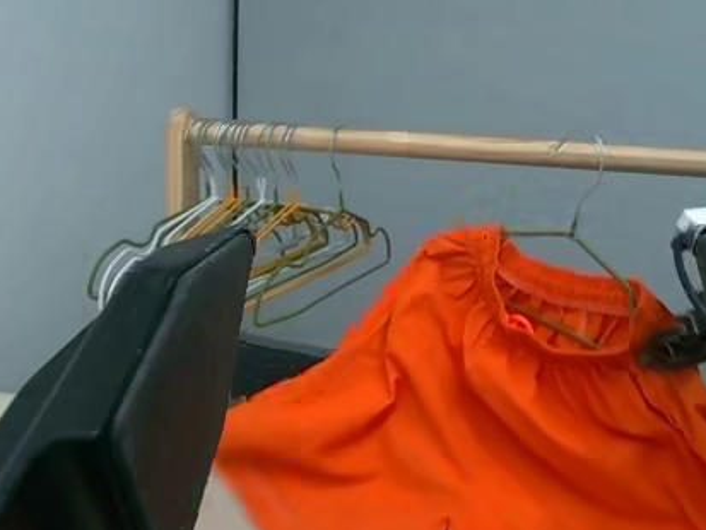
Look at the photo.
(1) Which of the two, the spot at pixel (288, 272) or the wooden rail at (547, 153), is further from the camera?
Solution: spot at pixel (288, 272)
(2) What's the z-distance of the spot at pixel (294, 281) from the camera, in centimeters?
Solution: 76.0
(3) does the spot at pixel (11, 289) sit further than 70 centimeters away from the lens
Solution: Yes.
(4) I'd like the distance from the camera to the spot at pixel (693, 344). I need it in centimeters.
Solution: 46.9
(5) What's the spatial distance between the wooden rail at (547, 153) and the spot at pixel (693, 344), in centimeters?
Solution: 22.8
(6) Tell me the distance between the spot at pixel (35, 385) and the spot at pixel (123, 399). I need it in centimeters.
Solution: 1.0
(7) Could you figure out which of the spot at pixel (441, 394) and the spot at pixel (35, 385) is farther away?
Solution: spot at pixel (441, 394)
